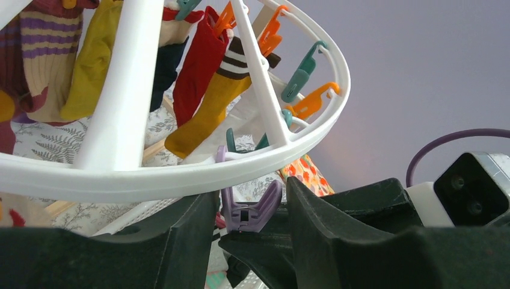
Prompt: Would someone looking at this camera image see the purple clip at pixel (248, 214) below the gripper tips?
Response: Yes.

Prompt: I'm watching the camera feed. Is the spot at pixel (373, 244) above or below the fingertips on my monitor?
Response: The spot at pixel (373, 244) appears below the fingertips in the photo.

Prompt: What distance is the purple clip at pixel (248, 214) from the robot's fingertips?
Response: 0.021m away.

